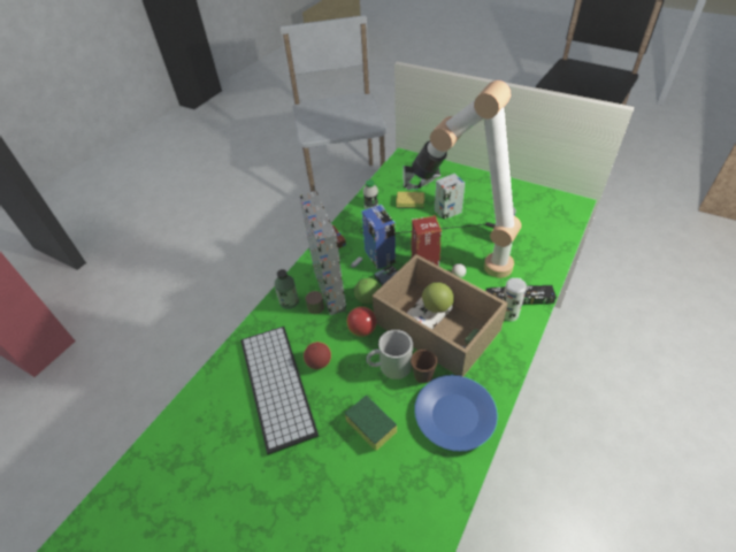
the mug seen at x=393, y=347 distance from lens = 1.35m
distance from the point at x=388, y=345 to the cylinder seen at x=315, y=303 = 0.26m
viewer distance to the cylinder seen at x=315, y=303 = 1.44m
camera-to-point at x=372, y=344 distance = 1.39m
